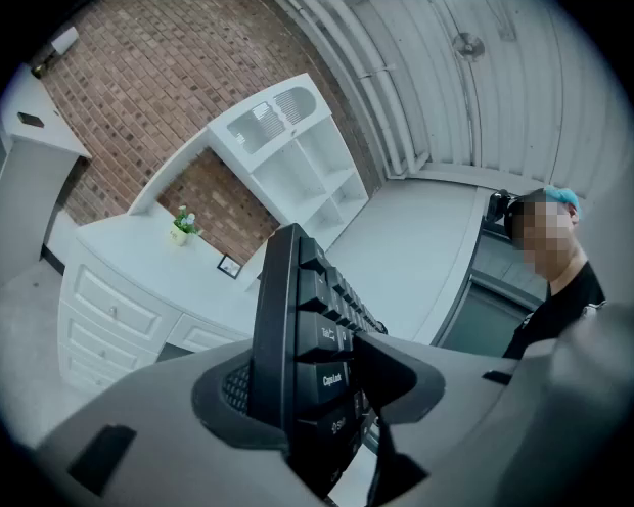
Range to pixel (301, 117)?
I'd say 27.8 inches.
Depth to pixel (234, 320), please.
20.4 inches or so.
Range to pixel (452, 218)?
About 41.2 inches.
